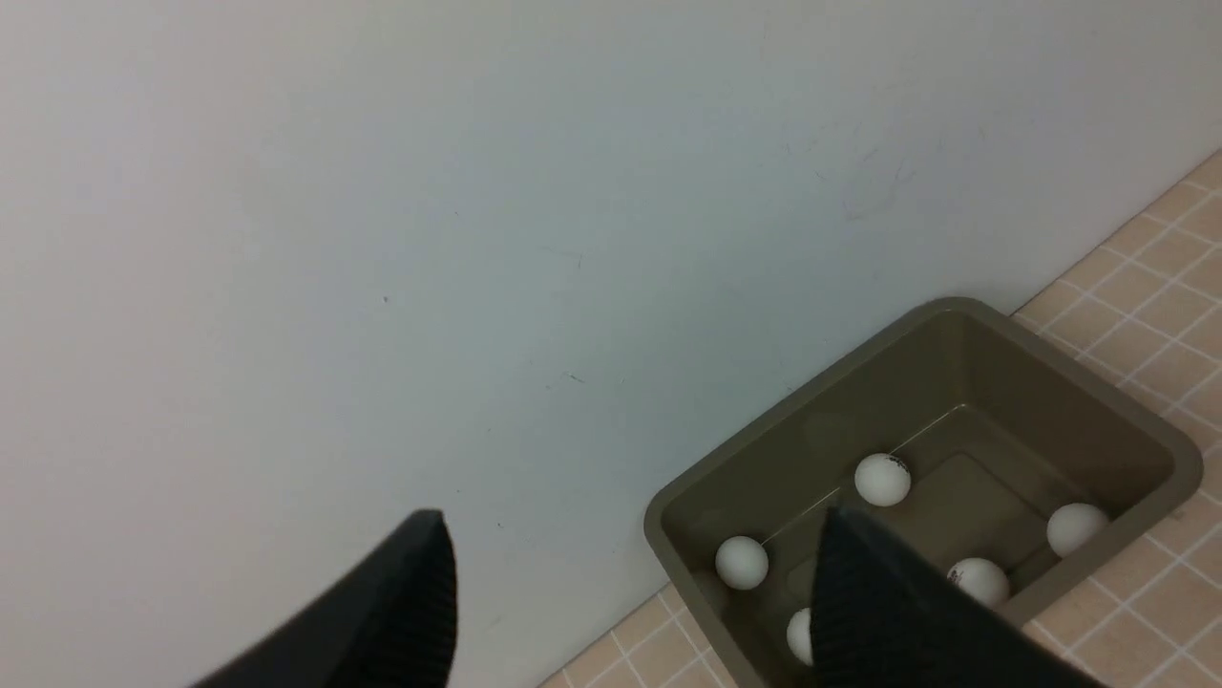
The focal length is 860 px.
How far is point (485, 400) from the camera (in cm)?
53.6
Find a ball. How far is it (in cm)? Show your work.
Position in the image: (880, 476)
Endpoints: (862, 460), (901, 499)
Size in the image = sqrt((901 - 862)^2 + (499 - 460)^2) = 55 px
True size: about 4.0 cm
Distance from the camera = focal length * true size / size in the image = 860 * 4.0 / 55 = 62.5 cm
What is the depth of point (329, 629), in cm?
8.5
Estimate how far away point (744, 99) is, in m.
0.51
